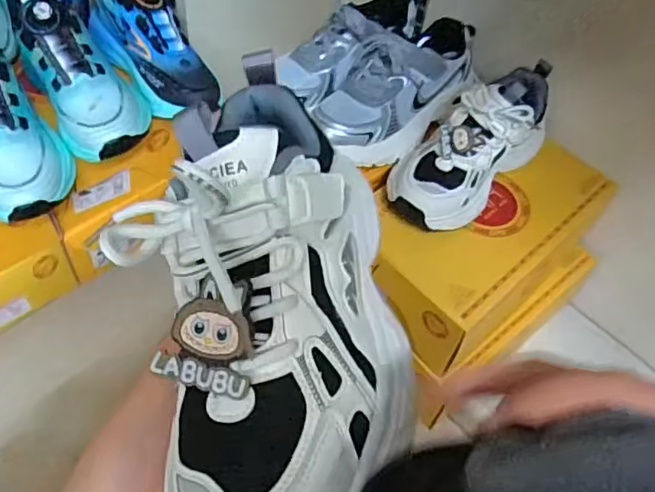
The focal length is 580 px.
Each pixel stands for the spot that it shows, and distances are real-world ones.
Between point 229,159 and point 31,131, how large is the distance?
465 millimetres

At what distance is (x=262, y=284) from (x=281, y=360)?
0.098 ft

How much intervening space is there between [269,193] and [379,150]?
0.465 metres

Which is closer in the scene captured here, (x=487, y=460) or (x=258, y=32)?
(x=487, y=460)

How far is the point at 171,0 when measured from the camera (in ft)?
2.341

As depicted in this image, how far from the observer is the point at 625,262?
2.684 feet

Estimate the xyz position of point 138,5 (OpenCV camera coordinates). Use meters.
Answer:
(-0.224, -0.283, 0.672)

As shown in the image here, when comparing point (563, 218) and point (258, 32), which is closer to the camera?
point (563, 218)

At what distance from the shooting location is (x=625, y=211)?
2.555ft

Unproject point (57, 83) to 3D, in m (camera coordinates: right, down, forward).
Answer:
(-0.301, -0.181, 0.629)

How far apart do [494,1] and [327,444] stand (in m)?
0.673

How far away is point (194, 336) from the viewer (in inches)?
8.47

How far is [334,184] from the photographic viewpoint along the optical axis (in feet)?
0.830

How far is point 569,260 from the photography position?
775mm

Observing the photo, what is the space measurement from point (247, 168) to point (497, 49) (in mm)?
623

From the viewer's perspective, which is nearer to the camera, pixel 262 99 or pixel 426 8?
pixel 262 99

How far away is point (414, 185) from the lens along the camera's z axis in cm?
60.2

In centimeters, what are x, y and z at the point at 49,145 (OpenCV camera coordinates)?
(-30.1, -10.8, 61.1)

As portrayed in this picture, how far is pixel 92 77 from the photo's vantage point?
624mm

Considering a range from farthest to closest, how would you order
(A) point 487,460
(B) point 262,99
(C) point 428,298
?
(C) point 428,298
(B) point 262,99
(A) point 487,460

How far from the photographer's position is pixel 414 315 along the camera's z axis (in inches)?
25.26

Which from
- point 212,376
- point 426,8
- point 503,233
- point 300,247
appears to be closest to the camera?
point 212,376

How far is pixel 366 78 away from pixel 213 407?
21.18 inches
